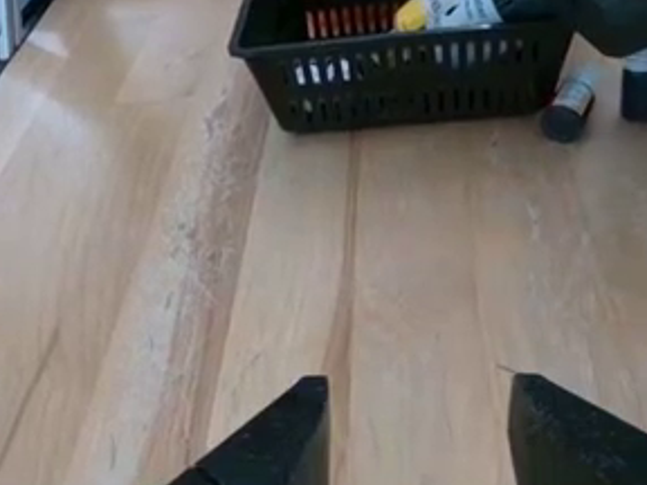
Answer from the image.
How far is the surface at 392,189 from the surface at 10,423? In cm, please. 18.1
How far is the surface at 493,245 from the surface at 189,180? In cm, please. 15.2
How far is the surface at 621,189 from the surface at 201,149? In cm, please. 20.3
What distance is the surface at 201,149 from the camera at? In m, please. 0.379
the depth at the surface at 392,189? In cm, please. 32.9
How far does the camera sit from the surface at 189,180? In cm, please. 36.0
